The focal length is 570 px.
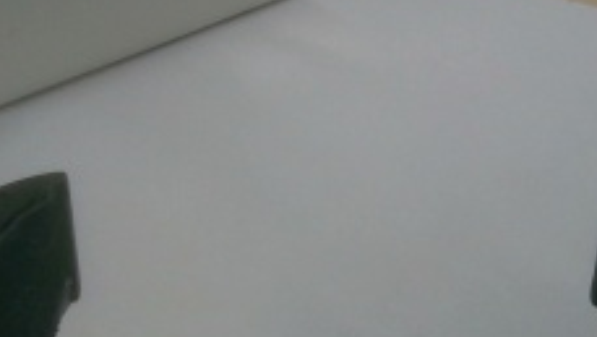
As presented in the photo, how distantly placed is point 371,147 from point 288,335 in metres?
0.118

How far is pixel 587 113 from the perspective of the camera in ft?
0.994

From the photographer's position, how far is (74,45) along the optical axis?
35.9 centimetres

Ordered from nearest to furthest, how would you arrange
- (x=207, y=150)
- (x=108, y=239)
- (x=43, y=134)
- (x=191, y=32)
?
(x=108, y=239)
(x=207, y=150)
(x=43, y=134)
(x=191, y=32)

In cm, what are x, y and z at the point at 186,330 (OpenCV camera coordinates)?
(-4.3, 6.3, 21.9)

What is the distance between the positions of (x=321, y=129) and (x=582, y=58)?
16.8 cm

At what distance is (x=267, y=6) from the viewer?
43.9cm

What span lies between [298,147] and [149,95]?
112mm

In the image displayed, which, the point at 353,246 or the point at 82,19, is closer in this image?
the point at 353,246

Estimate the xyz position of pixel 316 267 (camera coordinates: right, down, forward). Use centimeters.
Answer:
(0.7, 4.1, 23.9)

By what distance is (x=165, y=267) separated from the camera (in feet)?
0.800

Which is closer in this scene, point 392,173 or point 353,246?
point 353,246

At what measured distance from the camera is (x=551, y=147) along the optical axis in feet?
0.934

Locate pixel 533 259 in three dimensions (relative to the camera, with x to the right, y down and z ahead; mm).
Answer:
(95, 37, 233)

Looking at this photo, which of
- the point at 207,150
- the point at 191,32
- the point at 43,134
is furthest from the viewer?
the point at 191,32

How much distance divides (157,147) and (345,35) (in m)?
0.159

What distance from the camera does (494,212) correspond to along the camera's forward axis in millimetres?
254

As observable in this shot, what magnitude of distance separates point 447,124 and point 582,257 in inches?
4.02

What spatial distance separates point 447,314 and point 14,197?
6.92 inches

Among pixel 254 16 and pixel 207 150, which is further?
pixel 254 16

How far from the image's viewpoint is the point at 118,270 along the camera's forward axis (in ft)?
0.804

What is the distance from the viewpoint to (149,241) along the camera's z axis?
0.844 ft

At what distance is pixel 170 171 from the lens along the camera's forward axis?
0.966ft
